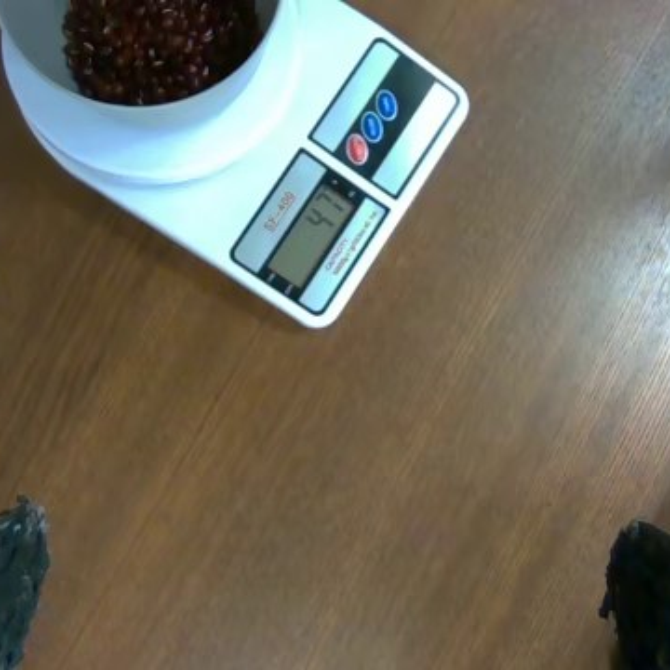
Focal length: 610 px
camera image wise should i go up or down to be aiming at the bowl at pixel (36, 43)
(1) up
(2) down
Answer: (1) up
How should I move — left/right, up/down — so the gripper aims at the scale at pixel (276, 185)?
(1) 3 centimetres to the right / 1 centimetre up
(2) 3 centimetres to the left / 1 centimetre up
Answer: (2) 3 centimetres to the left / 1 centimetre up
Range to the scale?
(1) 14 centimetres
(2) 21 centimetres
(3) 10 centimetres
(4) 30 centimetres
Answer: (4) 30 centimetres
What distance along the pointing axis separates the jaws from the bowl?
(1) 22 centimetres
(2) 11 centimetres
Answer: (1) 22 centimetres
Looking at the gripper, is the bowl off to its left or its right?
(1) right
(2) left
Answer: (2) left
